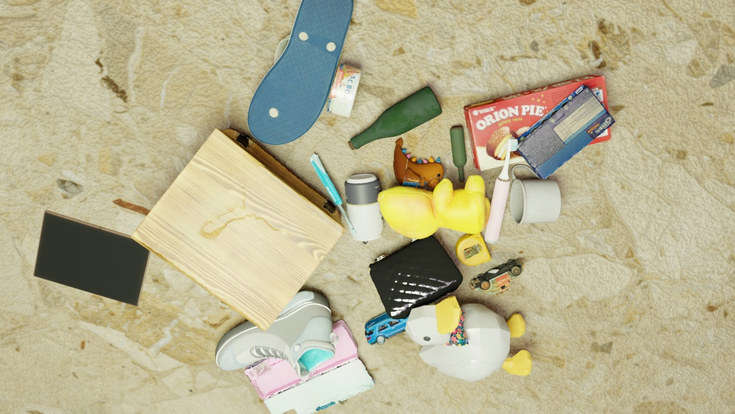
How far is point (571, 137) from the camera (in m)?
0.877
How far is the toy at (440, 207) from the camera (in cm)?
93.7
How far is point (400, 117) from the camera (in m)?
0.909
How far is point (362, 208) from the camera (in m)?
0.941
